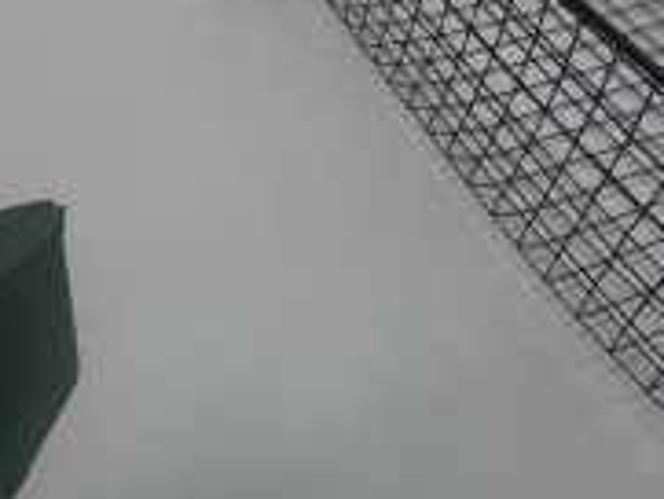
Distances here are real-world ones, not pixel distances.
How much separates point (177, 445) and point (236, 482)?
0.017m

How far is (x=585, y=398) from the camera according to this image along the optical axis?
0.205 meters

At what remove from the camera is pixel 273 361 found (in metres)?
0.204

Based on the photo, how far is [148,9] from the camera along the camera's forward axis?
0.306 m

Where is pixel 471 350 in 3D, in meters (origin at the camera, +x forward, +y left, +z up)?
(0.212, -0.037, -0.027)

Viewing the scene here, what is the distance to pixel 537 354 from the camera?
0.698 feet

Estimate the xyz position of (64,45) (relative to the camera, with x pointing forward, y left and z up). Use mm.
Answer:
(286, 96, 73)

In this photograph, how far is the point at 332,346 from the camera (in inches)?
8.23

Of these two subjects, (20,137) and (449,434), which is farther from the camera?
(20,137)

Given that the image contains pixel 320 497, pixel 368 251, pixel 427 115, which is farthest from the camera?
pixel 427 115

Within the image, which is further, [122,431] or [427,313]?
[427,313]

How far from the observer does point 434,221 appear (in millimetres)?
243

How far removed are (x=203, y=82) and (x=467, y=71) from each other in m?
0.097

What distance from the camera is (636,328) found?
0.217 meters

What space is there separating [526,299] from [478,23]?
5.33 inches

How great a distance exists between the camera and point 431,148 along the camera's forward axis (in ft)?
0.869

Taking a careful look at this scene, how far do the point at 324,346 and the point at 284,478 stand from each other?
0.039 meters

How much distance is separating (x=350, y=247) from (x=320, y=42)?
0.104 metres

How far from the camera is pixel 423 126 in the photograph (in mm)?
272

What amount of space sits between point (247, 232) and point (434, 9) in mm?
145

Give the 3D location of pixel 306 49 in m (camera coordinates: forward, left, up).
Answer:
(0.297, 0.010, 0.074)

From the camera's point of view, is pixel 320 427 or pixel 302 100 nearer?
pixel 320 427

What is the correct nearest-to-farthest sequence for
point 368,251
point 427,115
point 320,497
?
point 320,497
point 368,251
point 427,115
